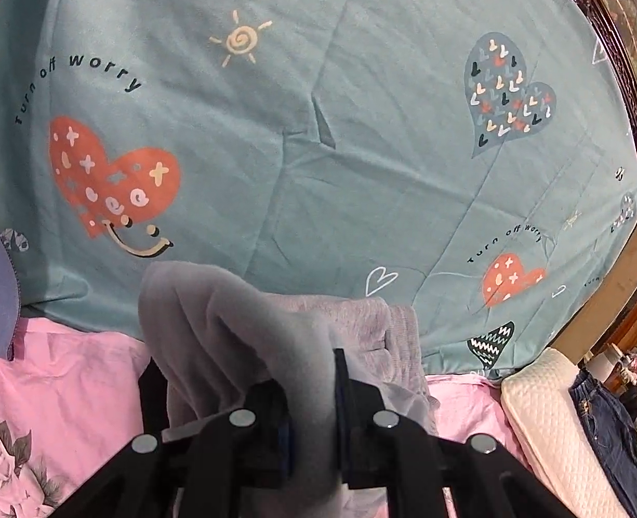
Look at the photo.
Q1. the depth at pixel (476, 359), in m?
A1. Close to 0.608m.

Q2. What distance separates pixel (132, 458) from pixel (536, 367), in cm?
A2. Around 86.0cm, point to point.

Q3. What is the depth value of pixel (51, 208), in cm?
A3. Approximately 26.5cm.

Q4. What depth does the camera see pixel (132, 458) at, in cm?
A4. Maybe 5.7cm.

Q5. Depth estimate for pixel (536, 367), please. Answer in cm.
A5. Roughly 63.5cm.

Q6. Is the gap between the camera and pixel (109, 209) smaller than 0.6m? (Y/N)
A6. Y.

